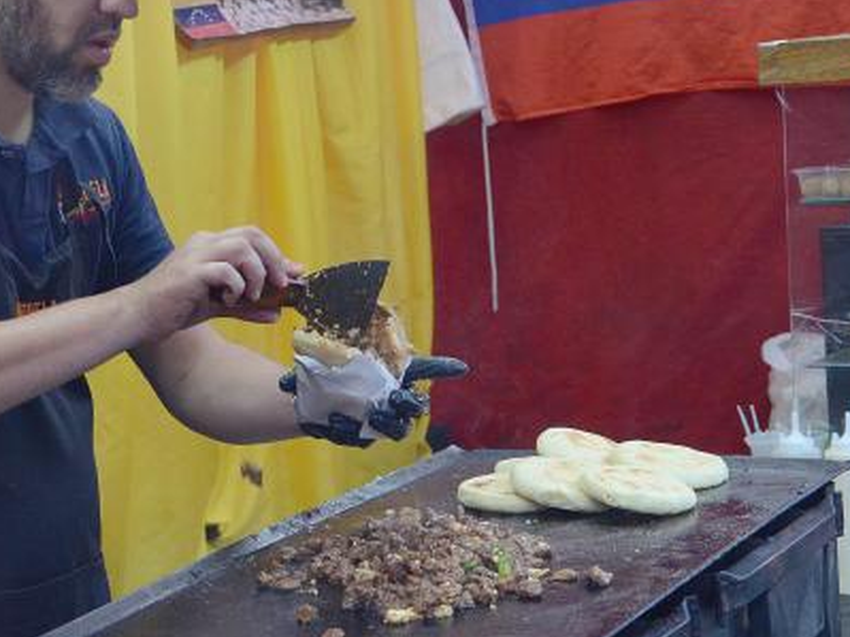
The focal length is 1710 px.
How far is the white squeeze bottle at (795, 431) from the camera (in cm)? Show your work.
Opposite edges: (794, 404), (794, 458)
Physical size ≈ 12.1 cm
Size in pixels = 458 − 404 = 54 px
Distance = focal length × physical size / size in pixels = 1710 × 12.1 / 54 = 383.2 cm
